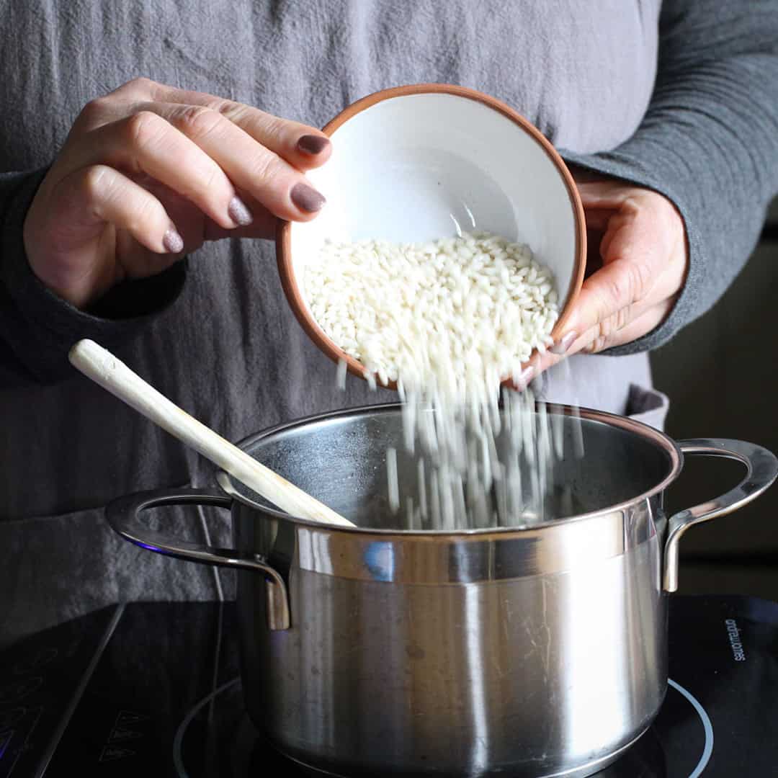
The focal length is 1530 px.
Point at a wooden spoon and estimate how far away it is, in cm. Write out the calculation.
Position in the image: (195, 434)
Endpoints: (71, 349), (351, 524)
Span in pixels = √((351 - 71)² + (524 - 349)²) = 330 px
Actual span ≈ 13.5 cm
Distance from the camera = focal length × actual span / span in pixels = 1530 × 13.5 / 330 = 62.6 cm
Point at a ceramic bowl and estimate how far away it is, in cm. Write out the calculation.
Position in the image: (437, 189)
Endpoints: (281, 224), (570, 177)
Span in pixels = √((570 - 281)² + (224 - 177)²) = 293 px
Actual span ≈ 13.7 cm
Distance from the camera = focal length × actual span / span in pixels = 1530 × 13.7 / 293 = 71.5 cm
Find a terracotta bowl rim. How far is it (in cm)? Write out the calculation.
Position in the image: (404, 93)
Endpoints: (284, 293), (553, 148)
Span in pixels = √((553 - 284)² + (293 - 148)²) = 306 px
Actual span ≈ 13.4 cm
Distance from the camera = focal length × actual span / span in pixels = 1530 × 13.4 / 306 = 67.0 cm
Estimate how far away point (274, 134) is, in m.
0.642
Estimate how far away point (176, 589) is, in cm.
79.8
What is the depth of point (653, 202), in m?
0.743
